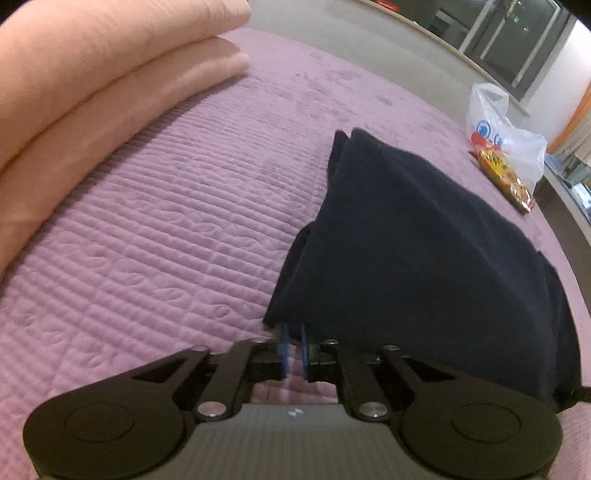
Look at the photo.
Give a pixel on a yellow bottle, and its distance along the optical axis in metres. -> I can't spot any yellow bottle.
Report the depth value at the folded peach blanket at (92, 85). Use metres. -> 0.166 m
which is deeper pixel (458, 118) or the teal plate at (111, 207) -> I can't spot any teal plate.
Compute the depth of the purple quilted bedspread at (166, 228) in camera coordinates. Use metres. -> 0.212 m
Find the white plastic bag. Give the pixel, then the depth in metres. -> (505, 133), 0.765 m
